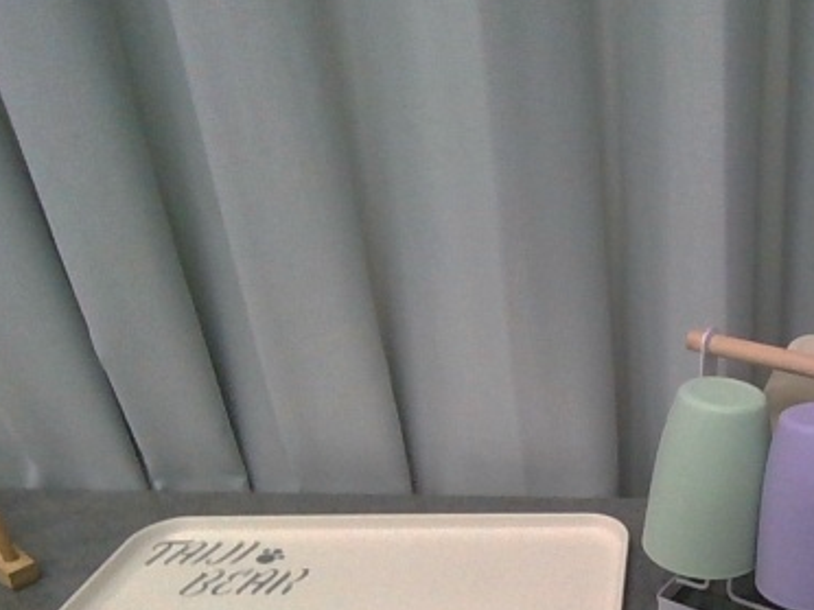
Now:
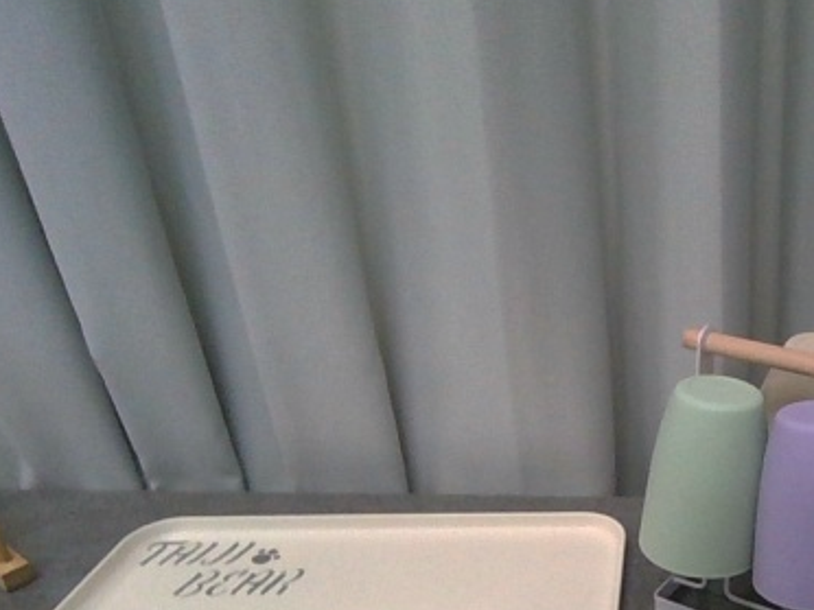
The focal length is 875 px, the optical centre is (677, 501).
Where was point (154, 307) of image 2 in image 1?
[160, 307]
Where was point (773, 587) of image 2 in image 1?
[775, 588]
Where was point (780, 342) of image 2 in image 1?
[783, 344]
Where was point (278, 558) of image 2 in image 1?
[283, 558]
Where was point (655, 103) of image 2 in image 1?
[659, 106]
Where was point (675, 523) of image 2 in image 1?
[678, 524]
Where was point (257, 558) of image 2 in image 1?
[261, 558]
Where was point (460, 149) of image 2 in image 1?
[465, 151]
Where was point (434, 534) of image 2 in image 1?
[438, 534]
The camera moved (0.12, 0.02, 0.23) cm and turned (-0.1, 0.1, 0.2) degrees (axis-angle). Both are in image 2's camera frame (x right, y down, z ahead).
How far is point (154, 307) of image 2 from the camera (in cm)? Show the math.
Match in image 1: (160, 307)
Lens distortion: small
With the camera's turn undone = (160, 307) rotated by (0.1, -0.1, -0.2) degrees = (157, 307)
Disparity in x = 157 − 154 = 3 px, too small to triangulate
Estimated depth ≈ 64.7 cm
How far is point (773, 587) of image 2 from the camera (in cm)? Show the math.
Match in image 1: (775, 588)
Lens distortion: small
With the camera's turn undone = (775, 588) rotated by (0.1, -0.1, -0.2) degrees = (774, 586)
Disparity in x = 774 − 773 = 1 px, too small to triangulate
Estimated depth ≈ 50.0 cm
